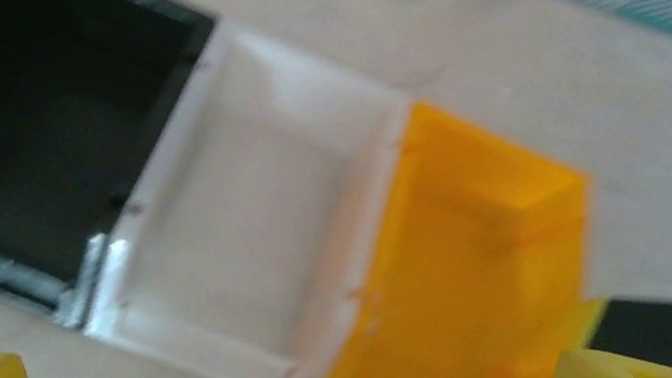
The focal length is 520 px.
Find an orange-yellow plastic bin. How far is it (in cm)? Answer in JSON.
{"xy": [466, 302], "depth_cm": 35.1}
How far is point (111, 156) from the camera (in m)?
0.333
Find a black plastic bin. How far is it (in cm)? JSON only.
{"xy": [28, 156], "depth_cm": 32.2}
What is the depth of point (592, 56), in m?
0.468
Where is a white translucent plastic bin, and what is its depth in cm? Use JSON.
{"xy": [254, 248], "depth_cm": 33.2}
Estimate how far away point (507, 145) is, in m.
0.315
